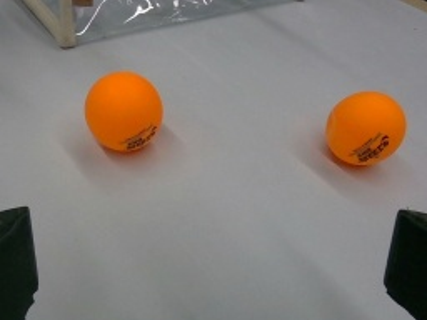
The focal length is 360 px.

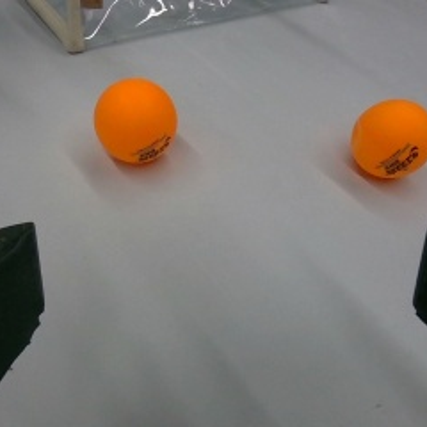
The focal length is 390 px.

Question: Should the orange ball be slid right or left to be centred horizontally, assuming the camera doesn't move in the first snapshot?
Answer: Right

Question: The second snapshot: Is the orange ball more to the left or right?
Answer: Left

